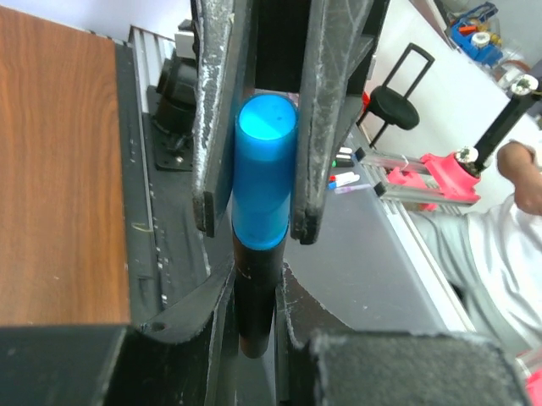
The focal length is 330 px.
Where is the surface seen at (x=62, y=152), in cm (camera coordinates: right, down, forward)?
(-28.9, -7.2, 44.0)

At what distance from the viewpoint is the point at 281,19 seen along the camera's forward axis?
112 millimetres

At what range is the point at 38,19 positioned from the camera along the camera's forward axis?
576 millimetres

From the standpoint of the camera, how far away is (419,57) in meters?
2.11

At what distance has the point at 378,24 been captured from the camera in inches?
4.46

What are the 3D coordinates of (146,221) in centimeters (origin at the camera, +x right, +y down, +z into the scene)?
(-17.6, 2.1, 44.3)

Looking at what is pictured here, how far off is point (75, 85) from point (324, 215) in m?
0.48

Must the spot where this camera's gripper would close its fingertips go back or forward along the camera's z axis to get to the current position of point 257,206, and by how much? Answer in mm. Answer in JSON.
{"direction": "back", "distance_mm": 67}

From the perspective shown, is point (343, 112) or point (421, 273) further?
point (421, 273)

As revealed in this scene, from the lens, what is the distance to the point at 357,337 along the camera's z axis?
3.4cm

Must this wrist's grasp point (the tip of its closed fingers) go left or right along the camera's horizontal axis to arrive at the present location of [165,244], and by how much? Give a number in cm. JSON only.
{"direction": "left", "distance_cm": 13.7}

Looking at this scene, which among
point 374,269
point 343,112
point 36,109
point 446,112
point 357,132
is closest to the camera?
point 343,112

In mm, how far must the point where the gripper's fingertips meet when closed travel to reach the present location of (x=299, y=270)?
380

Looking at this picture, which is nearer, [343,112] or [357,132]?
[343,112]

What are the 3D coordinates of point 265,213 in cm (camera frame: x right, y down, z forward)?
(-0.3, 0.2, 8.3)

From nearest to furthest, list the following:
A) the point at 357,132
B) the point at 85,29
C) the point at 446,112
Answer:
the point at 85,29 → the point at 357,132 → the point at 446,112

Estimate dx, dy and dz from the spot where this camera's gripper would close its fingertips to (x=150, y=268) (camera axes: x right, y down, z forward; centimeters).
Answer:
(-14.7, 5.3, 25.7)

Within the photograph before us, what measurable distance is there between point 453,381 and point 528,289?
1094 mm

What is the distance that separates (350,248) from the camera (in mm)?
613

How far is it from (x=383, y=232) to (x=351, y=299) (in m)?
0.21

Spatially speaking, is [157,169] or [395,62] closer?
[157,169]

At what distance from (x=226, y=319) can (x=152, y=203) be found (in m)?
0.41

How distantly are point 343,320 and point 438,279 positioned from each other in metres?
0.30

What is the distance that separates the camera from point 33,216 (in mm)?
373

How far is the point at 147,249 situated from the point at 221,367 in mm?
371

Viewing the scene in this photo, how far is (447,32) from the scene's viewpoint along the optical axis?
627 mm

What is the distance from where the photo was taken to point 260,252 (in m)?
0.10
